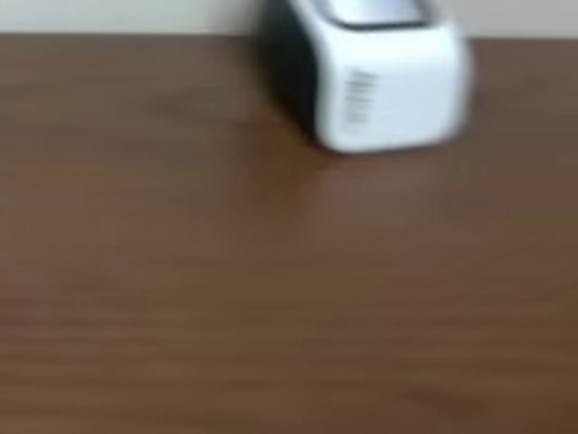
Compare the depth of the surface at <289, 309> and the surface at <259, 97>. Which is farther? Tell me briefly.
The surface at <259, 97> is the more distant one.
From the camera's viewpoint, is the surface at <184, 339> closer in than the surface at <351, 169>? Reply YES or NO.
YES
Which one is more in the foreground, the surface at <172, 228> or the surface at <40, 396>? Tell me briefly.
I'd say the surface at <40, 396>.
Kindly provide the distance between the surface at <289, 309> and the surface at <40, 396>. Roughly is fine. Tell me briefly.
Straight line: 11cm.
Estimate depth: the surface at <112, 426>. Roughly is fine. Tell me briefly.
Somewhere near 34cm.
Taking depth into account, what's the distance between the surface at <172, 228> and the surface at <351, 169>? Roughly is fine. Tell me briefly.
~12cm
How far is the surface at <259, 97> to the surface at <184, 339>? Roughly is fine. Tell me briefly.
Estimated: 22cm.
